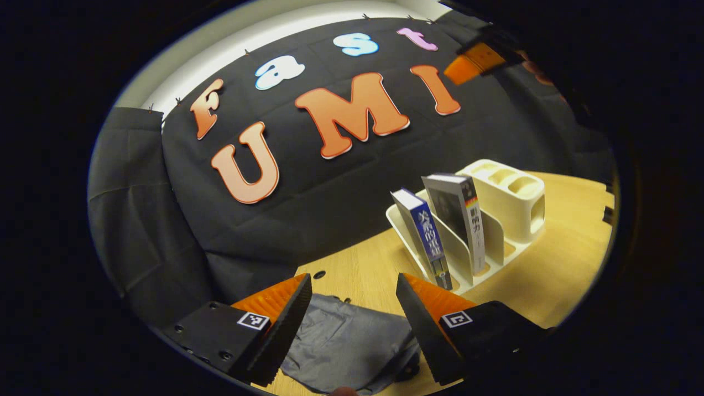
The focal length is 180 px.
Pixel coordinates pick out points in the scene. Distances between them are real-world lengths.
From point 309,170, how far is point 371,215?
0.33 m

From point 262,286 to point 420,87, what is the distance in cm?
128.0

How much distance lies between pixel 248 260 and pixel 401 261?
2.317 feet

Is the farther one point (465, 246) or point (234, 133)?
point (234, 133)

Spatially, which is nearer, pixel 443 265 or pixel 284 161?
pixel 443 265

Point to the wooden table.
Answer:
(556, 275)

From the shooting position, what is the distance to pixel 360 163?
67.2cm

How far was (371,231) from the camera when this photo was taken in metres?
0.73

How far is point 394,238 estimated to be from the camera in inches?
25.99

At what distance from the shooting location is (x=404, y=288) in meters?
0.12

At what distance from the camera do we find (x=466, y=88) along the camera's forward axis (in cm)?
48.1

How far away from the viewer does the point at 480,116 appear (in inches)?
19.80

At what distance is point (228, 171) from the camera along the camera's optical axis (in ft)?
2.08

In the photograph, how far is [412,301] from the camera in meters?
0.10

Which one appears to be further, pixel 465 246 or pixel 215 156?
pixel 215 156

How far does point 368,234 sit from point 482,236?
1.627 ft

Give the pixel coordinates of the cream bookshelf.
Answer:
(514, 203)

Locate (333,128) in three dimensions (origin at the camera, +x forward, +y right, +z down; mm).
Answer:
(625, -69, -300)

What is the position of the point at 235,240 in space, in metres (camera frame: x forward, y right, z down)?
(0.694, -0.561, 0.232)
